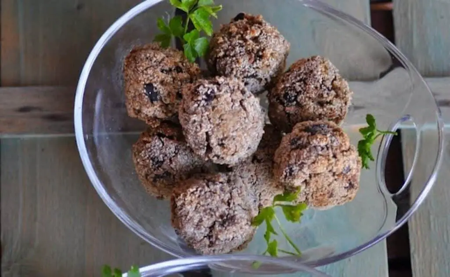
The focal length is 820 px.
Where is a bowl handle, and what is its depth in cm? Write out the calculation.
Pixel: (385, 153)
Edges: (387, 192), (407, 114)
Size in the image = √((407 − 387)² + (192 − 114)²) = 81 px
Actual size ≈ 4.3 cm
Distance from the camera = focal length × actual size ÷ size in the image = 820 × 4.3 ÷ 81 = 43.5 cm
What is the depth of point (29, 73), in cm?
45.7
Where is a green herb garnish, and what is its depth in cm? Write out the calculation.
Pixel: (269, 217)
Edges: (257, 266), (288, 192)
Size in the image = √((288 − 257)² + (266 − 192)²) = 80 px
Actual size ≈ 3.7 cm
Distance from the camera = focal length × actual size ÷ size in the image = 820 × 3.7 ÷ 80 = 37.9 cm
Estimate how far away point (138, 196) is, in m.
0.433
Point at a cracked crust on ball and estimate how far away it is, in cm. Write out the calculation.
Pixel: (318, 164)
Edges: (289, 133), (351, 200)
Size in the image = √((351 − 289)² + (200 − 133)²) = 91 px
Actual size ≈ 4.2 cm
Distance from the camera = focal length × actual size ÷ size in the image = 820 × 4.2 ÷ 91 = 37.8 cm
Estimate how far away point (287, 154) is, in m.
0.376
